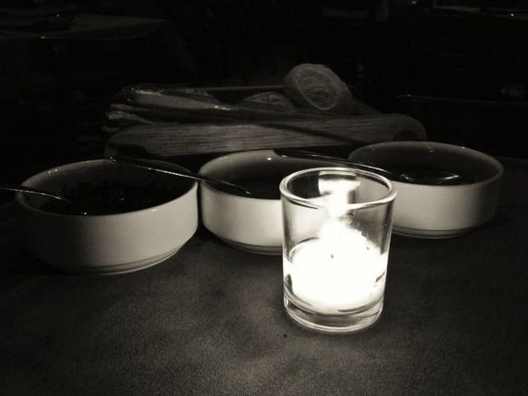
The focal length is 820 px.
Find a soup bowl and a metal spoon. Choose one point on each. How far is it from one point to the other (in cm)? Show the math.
Soup bowl: pixel (110, 218), depth ≈ 44.8 cm
Metal spoon: pixel (394, 176), depth ≈ 51.7 cm
Gap in the image plane ≈ 16.9 cm
Depth gap = 51.7 - 44.8 = 6.9 cm
Distance = √(gap in the image plane² + depth gap²) = √(16.9² + 6.9²) = 18.3 cm
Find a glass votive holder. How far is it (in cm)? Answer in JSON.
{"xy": [336, 247], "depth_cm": 42.7}
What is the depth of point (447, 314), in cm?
43.6
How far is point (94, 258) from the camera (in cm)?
45.5
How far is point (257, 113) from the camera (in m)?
0.63
